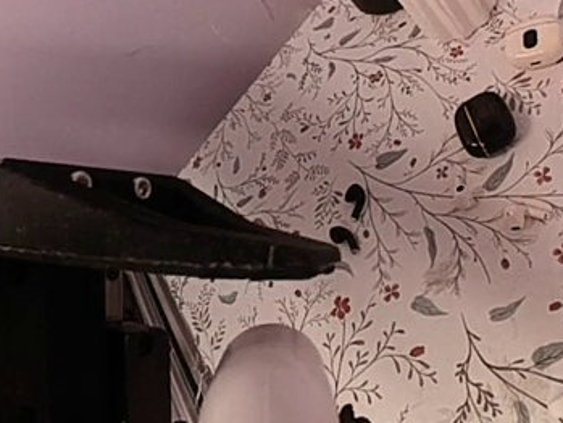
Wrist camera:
**From where the camera sits, does the point at (x=484, y=41) lie nearer than the point at (x=75, y=241)? Answer yes or no.**
no

**Find the depth of the point at (x=487, y=126). (Unit: cm) Tell me briefly.**
The depth is 38.6 cm.

**How far away does the point at (x=505, y=213) sit from the point where this was shot in cm? Tell me briefly.**
Estimated at 36.6 cm.

